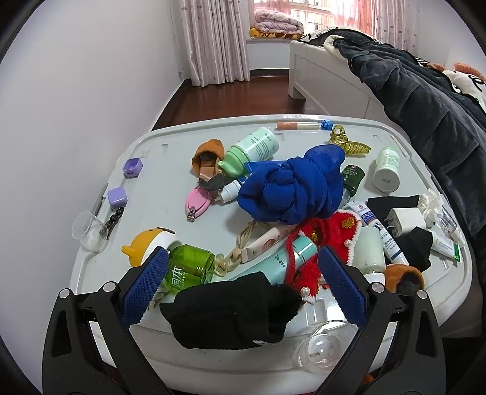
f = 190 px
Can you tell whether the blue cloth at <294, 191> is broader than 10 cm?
no
